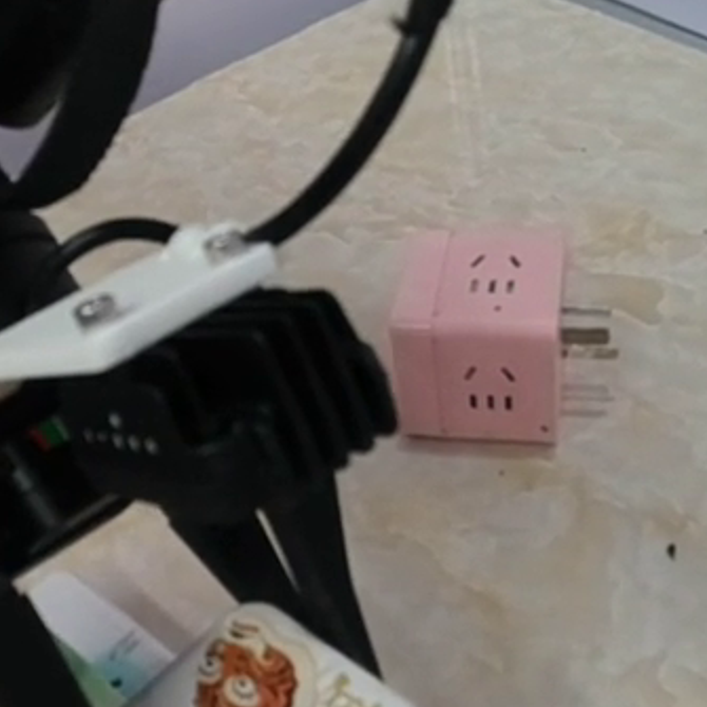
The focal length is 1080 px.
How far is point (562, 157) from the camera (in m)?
0.517
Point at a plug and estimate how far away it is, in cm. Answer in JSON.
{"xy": [486, 332], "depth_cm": 36.2}
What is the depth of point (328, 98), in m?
0.608
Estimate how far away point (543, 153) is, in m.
0.522
